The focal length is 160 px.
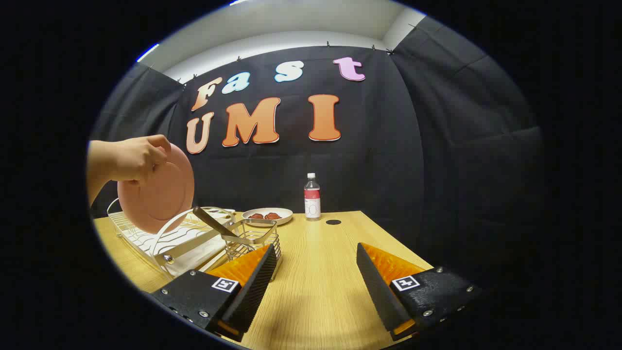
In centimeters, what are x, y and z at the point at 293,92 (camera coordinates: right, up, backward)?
(-11.8, 57.4, -76.3)

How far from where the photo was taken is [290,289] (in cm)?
18.4

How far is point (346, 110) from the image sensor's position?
75.6 cm

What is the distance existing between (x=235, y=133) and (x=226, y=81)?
0.552 meters

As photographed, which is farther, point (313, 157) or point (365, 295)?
point (313, 157)

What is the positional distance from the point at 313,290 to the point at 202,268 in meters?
0.197

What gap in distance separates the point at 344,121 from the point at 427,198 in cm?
63.5

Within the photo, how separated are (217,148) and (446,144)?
1.226 m

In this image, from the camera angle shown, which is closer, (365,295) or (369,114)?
(365,295)

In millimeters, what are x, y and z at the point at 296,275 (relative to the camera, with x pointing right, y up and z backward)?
(-31, -187, -227)

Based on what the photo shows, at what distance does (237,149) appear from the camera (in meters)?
0.783

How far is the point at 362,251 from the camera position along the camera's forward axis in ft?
0.427

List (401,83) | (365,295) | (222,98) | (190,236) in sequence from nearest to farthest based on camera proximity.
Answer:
1. (365,295)
2. (190,236)
3. (401,83)
4. (222,98)

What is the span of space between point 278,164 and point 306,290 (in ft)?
2.242

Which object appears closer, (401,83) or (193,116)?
(401,83)

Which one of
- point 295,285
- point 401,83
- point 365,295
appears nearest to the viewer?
point 365,295

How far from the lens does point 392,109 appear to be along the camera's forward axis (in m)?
0.720

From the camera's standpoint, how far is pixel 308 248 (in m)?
0.344

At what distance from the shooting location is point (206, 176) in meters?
0.801

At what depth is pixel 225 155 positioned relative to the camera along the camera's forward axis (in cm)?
78.7

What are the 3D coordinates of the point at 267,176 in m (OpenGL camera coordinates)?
(-0.241, 0.026, -0.783)

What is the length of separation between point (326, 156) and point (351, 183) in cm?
19.7

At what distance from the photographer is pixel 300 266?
260 millimetres
